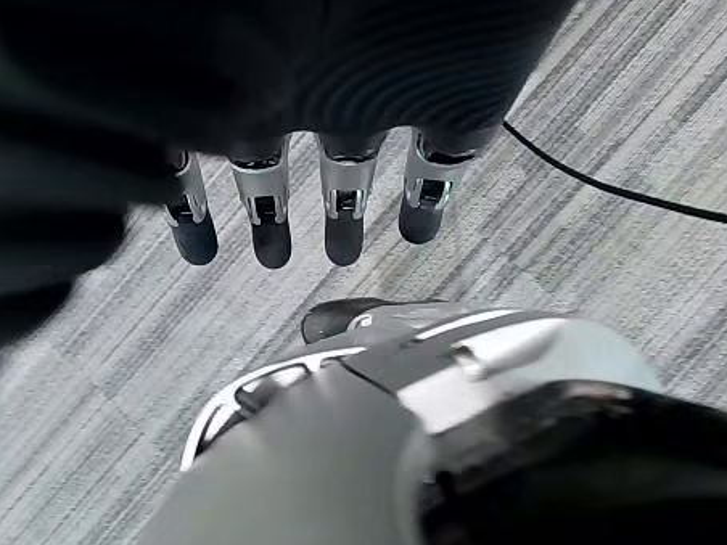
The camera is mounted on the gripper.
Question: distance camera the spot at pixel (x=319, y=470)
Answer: around 115 millimetres

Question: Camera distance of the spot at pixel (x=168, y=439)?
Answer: around 582 millimetres

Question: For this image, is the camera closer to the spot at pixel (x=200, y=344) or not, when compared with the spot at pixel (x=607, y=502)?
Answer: no

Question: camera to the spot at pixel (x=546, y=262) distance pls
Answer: around 598 millimetres

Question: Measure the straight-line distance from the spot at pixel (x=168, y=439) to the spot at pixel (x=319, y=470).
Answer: around 538 millimetres

